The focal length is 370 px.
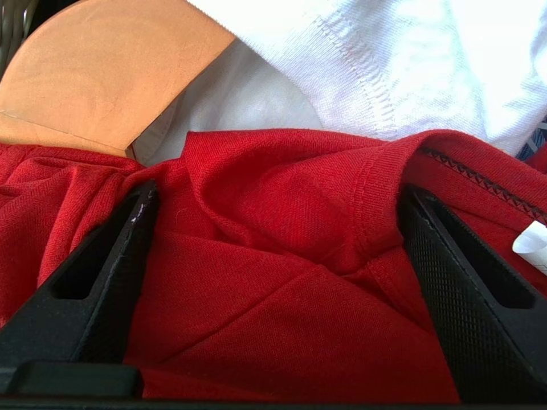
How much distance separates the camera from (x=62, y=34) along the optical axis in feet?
0.354

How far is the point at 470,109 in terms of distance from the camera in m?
0.133

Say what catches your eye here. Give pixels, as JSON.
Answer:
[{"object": "tan wooden hanger", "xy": [98, 69]}, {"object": "garment", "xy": [268, 273]}]

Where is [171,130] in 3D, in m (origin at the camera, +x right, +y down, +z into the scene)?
(-0.041, -0.030, 0.144)

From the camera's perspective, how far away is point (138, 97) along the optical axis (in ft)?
0.390

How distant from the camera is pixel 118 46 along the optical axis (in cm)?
11.2

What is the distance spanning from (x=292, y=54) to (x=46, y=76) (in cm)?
7.9

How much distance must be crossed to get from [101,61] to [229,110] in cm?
5.0

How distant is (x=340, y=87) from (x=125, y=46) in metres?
0.071

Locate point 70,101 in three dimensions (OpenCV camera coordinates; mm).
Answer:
(-67, -34, 117)

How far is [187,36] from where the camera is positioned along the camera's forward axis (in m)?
0.113

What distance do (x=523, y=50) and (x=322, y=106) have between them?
2.60 inches

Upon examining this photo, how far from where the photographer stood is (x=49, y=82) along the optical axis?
0.372 ft

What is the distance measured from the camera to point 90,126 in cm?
12.1

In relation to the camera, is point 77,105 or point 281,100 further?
point 281,100

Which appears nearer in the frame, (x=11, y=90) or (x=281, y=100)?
(x=11, y=90)

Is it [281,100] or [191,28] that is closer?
[191,28]

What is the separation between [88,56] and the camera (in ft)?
0.367
